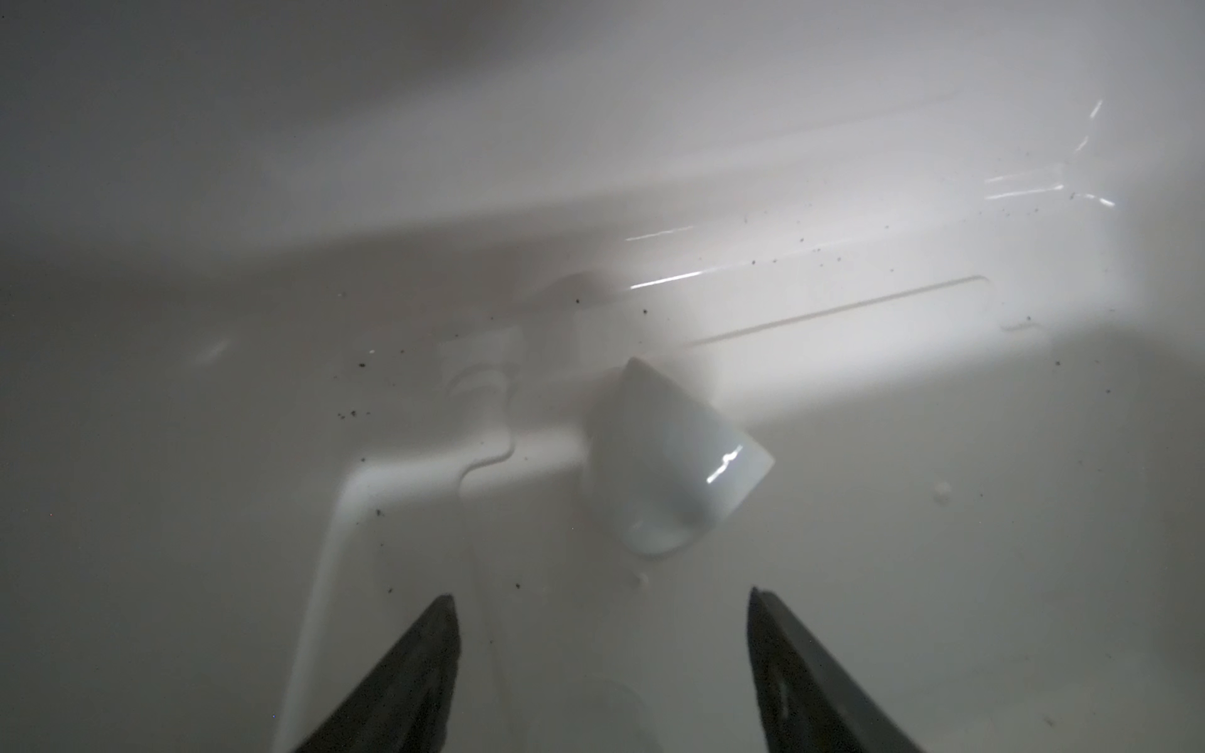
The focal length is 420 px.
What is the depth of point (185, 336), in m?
0.122
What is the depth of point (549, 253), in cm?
13.1
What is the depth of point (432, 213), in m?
0.126
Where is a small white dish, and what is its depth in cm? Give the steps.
Position in the image: (675, 466)
Endpoints: (597, 422), (723, 518)
Size in the image = √((723 - 597)² + (518 - 422)²) = 158 px
Real size ≈ 5.3 cm
Depth = focal length · real size / size in the image = 420 · 5.3 / 158 = 14.1 cm
